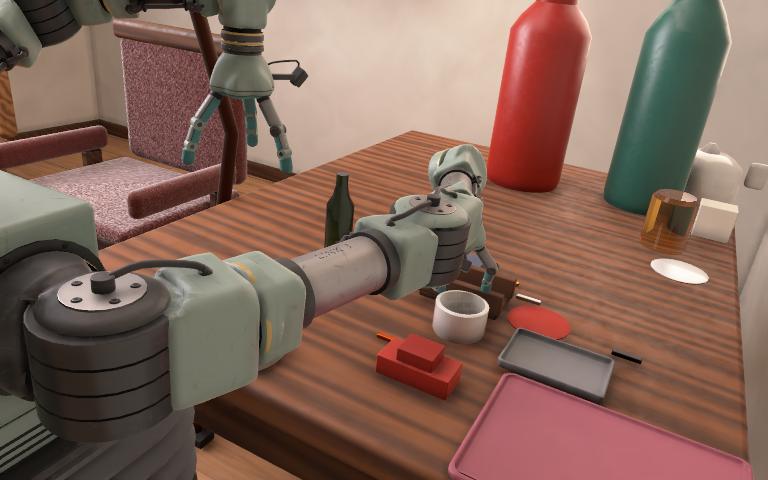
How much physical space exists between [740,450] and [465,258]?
0.474 m

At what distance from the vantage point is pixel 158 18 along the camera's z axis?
4051 millimetres

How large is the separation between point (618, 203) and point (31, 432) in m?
1.622

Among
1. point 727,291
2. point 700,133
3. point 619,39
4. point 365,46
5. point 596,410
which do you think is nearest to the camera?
point 596,410

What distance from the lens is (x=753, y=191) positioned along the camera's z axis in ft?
8.802

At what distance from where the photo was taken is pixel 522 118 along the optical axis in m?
1.719

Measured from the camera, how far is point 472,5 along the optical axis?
301.3 centimetres

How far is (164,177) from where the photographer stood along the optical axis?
2.481 meters

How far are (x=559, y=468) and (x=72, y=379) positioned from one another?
605 millimetres

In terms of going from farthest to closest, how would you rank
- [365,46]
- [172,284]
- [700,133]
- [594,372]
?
[365,46], [700,133], [594,372], [172,284]

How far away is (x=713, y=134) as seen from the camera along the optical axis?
268.5 centimetres

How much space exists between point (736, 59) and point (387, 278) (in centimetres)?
262.4

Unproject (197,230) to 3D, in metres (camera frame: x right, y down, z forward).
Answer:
(-0.423, -0.022, 1.325)

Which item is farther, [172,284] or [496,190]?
[496,190]

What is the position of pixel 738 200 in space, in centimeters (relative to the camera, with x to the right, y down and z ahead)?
(165.3, -18.4, 272.3)

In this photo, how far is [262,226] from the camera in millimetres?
1379

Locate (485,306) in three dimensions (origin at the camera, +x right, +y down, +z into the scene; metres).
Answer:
(0.177, 0.116, 1.019)

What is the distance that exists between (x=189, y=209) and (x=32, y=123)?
2805mm

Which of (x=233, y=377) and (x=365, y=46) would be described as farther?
(x=365, y=46)

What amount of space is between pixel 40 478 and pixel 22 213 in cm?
21.6

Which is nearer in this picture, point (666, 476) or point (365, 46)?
point (666, 476)

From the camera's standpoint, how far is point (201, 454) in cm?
173.9

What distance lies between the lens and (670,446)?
811mm
